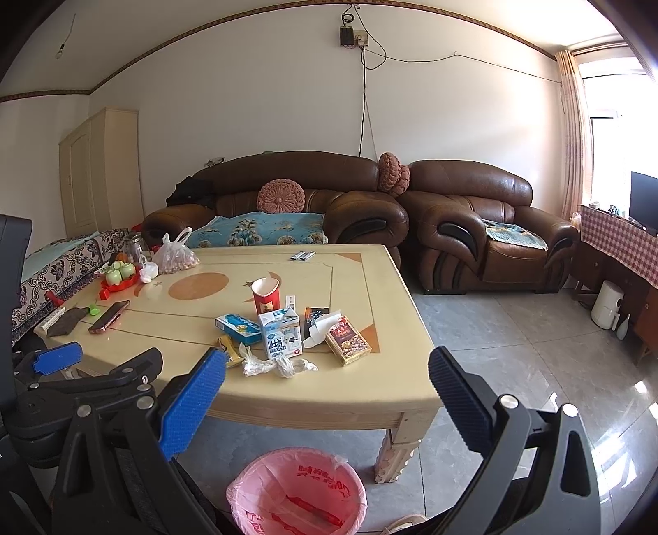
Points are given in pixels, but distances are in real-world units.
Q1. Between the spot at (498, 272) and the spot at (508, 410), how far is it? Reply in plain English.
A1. Measured point to point, the spot at (508, 410) and the spot at (498, 272) are 173 cm apart.

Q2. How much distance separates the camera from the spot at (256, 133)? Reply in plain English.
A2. The z-distance from the camera to the spot at (256, 133) is 203 cm.

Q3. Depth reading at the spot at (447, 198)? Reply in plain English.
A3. As far as I can tell, the spot at (447, 198) is 161 cm from the camera.

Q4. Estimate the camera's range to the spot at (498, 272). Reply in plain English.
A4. The distance between the lens and the spot at (498, 272) is 140 cm.

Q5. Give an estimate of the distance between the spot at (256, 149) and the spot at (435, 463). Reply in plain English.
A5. The Euclidean distance from the spot at (256, 149) to the spot at (435, 463) measures 254 cm.

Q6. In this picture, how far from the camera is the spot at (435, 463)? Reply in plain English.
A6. The spot at (435, 463) lies at roughly 59 cm from the camera.

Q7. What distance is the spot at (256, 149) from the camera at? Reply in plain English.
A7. The spot at (256, 149) appears at a camera distance of 209 cm.

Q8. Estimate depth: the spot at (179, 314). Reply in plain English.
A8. As far as I can tell, the spot at (179, 314) is 58 cm from the camera.

